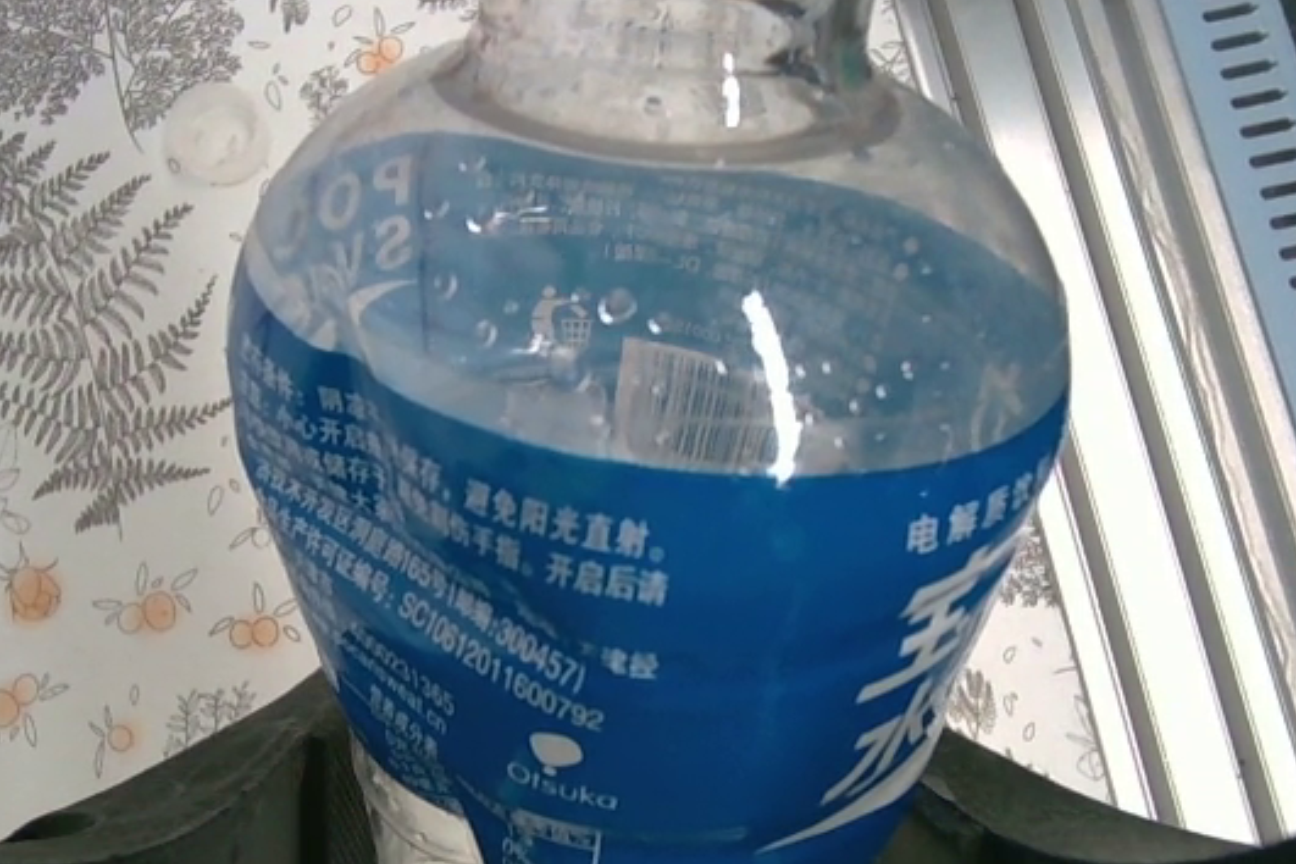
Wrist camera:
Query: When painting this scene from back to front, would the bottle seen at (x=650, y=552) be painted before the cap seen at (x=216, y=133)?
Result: no
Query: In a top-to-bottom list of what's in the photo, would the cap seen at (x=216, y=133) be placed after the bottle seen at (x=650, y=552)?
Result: no
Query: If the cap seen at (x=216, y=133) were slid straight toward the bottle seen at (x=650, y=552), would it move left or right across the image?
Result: right
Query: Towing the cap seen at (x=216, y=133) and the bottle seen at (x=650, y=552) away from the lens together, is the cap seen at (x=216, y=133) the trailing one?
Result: no
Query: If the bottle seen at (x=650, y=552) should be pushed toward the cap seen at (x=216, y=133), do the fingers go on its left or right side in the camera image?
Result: right
